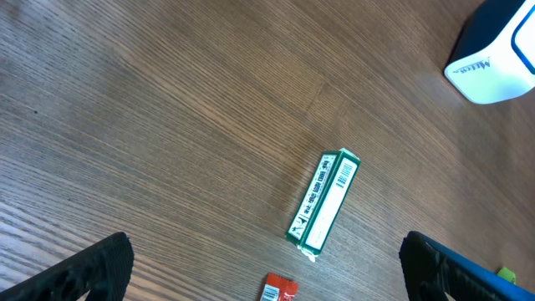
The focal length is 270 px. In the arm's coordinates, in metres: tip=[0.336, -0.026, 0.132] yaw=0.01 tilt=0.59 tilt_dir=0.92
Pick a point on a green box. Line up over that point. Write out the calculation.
Green box: pixel (307, 233)
Spot straight below the gripper: (201, 190)
Error right in the picture ≈ 0.086 m
Error up in the picture ≈ -0.038 m
Picture right, in the arm's axes = (cos(yaw), sin(yaw)) = (cos(0.01), sin(0.01)) = (1.000, 0.010)
Picture up, in the arm's axes = (-sin(yaw), cos(yaw)) = (-0.010, 1.000)
Move = error right × picture right + error up × picture up = 0.086 × (1.000, 0.010) + (-0.038) × (-0.010, 1.000) = (0.086, -0.037) m
New position = tip + move = (0.336, -0.026) + (0.086, -0.037) = (0.422, -0.063) m
Length of the move = √(0.086² + (-0.037)²) = 0.094 m
Lined up before the move (within 0.02 m)? 0.094 ≥ 0.02, so no
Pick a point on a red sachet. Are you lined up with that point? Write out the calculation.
Red sachet: pixel (281, 288)
Spot straight below the gripper: (201, 190)
Error right in the picture ≈ 0.075 m
Error up in the picture ≈ -0.097 m
Picture right, in the arm's axes = (cos(yaw), sin(yaw)) = (cos(0.01), sin(0.01)) = (1.000, 0.010)
Picture up, in the arm's axes = (-sin(yaw), cos(yaw)) = (-0.010, 1.000)
Move = error right × picture right + error up × picture up = 0.075 × (1.000, 0.010) + (-0.097) × (-0.010, 1.000) = (0.076, -0.096) m
New position = tip + move = (0.336, -0.026) + (0.076, -0.096) = (0.412, -0.122) m
Length of the move = √(0.076² + (-0.096)²) = 0.122 m
Lined up (within 0.02 m)? 0.122 ≥ 0.02, so no
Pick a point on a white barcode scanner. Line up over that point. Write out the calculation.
White barcode scanner: pixel (489, 70)
Spot straight below the gripper: (201, 190)
Error right in the picture ≈ 0.316 m
Error up in the picture ≈ 0.128 m
Picture right, in the arm's axes = (cos(yaw), sin(yaw)) = (cos(0.01), sin(0.01)) = (1.000, 0.010)
Picture up, in the arm's axes = (-sin(yaw), cos(yaw)) = (-0.010, 1.000)
Move = error right × picture right + error up × picture up = 0.316 × (1.000, 0.010) + 0.128 × (-0.010, 1.000) = (0.315, 0.131) m
New position = tip + move = (0.336, -0.026) + (0.315, 0.131) = (0.651, 0.105) m
Length of the move = √(0.315² + 0.131²) = 0.341 m
Lined up before the move (within 0.02 m)? 0.341 ≥ 0.02, so no
